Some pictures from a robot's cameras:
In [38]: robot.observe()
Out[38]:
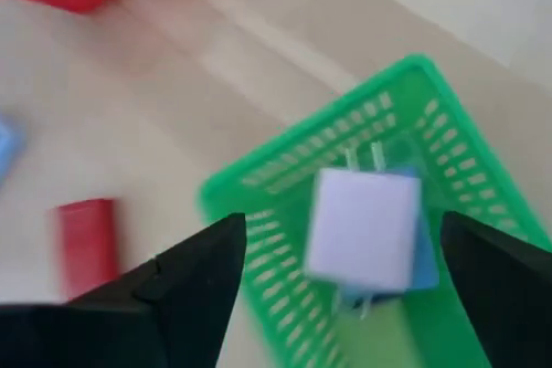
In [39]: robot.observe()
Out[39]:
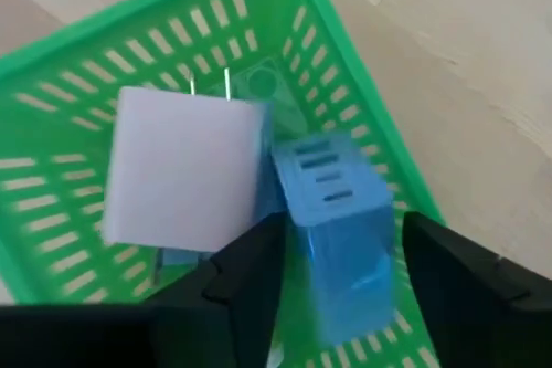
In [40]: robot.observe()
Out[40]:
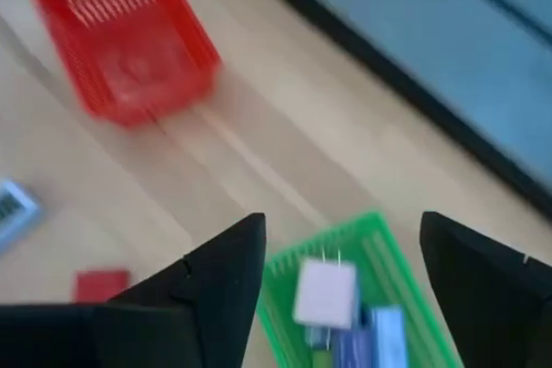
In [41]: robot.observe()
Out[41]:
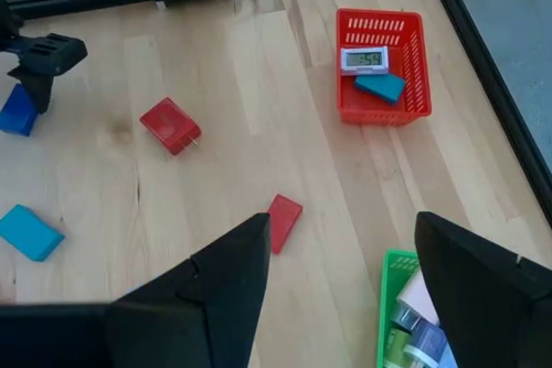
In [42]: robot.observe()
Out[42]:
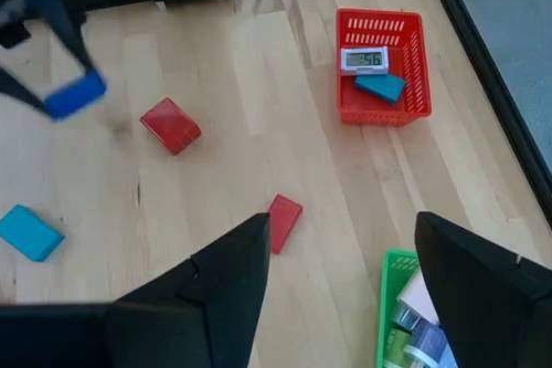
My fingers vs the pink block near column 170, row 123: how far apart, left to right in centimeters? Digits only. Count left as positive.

18.5

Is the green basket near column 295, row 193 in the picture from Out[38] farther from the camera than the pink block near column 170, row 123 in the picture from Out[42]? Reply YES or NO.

NO

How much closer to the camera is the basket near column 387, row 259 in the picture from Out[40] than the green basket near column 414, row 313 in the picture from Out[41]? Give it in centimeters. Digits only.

8.2

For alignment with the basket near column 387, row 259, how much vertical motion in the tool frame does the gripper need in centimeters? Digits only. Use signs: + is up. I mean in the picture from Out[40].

-10.8

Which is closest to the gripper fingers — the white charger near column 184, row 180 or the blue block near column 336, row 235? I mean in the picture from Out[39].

blue block

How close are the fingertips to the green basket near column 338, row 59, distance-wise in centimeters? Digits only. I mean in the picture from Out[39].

5.1

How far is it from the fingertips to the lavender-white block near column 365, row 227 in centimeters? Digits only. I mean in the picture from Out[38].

3.1

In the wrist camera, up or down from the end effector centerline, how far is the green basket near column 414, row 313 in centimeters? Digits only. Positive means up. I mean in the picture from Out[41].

-20.8

